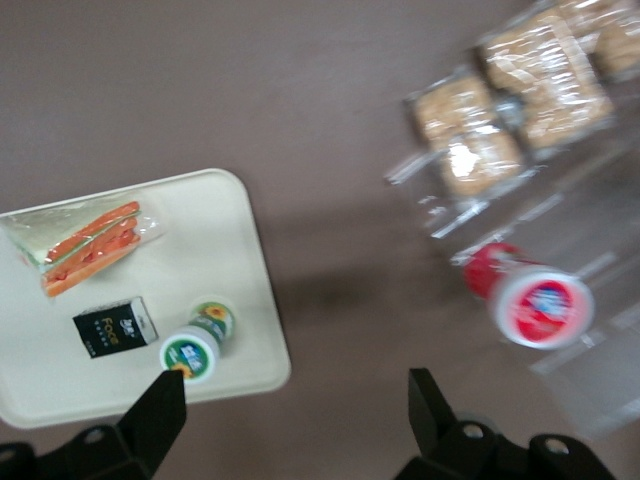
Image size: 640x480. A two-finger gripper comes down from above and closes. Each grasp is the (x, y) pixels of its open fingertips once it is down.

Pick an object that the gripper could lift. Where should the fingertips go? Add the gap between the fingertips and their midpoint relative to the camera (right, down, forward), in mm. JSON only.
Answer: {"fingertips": [[419, 162], [502, 120]], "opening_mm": 85, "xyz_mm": [130, -95, 367]}

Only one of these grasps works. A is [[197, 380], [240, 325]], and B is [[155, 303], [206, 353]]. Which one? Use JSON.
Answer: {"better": "A", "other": "finger_hits_object"}

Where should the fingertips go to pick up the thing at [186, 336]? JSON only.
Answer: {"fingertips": [[168, 319], [231, 360]]}

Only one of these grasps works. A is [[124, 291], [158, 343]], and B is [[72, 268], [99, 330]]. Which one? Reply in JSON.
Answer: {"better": "A", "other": "finger_hits_object"}

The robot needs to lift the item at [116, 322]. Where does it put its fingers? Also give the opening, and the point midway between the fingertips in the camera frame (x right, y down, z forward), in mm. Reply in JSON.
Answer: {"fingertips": [[107, 294], [132, 352]], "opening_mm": 76, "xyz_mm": [-239, 97, 447]}

